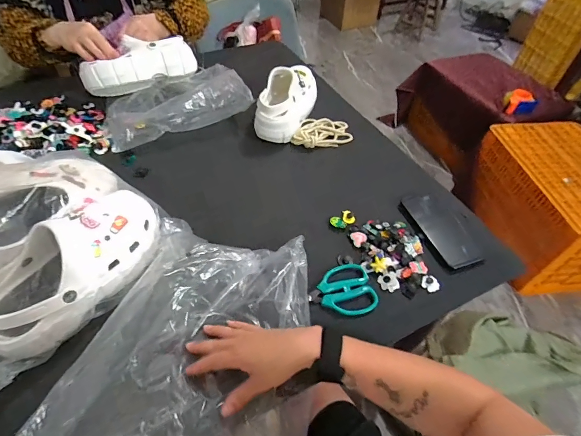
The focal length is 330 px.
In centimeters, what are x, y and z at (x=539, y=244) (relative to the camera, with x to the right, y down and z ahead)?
(100.6, 10.7, 135.1)

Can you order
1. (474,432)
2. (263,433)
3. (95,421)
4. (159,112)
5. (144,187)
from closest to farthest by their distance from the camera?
(474,432), (95,421), (263,433), (144,187), (159,112)

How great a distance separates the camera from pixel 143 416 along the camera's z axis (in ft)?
1.30

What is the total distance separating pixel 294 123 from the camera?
76.0cm

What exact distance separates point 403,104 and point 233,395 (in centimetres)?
199.2

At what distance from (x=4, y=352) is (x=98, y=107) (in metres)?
0.66

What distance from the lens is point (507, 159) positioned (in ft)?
4.49

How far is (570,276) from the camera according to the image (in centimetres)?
138.3

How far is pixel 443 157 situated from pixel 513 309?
873 mm

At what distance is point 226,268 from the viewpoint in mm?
493

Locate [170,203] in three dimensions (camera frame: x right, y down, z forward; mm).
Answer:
(-250, -31, 698)

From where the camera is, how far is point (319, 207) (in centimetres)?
96.0

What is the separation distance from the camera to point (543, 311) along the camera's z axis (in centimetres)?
135.4

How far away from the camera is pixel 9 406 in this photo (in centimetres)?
41.1

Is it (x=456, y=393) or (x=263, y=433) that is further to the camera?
(x=263, y=433)

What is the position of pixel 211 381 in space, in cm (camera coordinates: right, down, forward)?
(-10.4, 21.4, 43.9)

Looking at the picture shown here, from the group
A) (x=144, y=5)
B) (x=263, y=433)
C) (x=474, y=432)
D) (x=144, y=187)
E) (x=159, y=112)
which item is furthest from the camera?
(x=144, y=5)

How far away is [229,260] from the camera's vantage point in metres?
0.49

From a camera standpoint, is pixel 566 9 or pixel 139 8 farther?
pixel 566 9

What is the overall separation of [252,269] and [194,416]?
20.3 cm

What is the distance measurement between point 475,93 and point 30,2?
69.58 inches

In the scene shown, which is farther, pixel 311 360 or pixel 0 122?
pixel 0 122

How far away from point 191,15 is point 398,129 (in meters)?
1.44
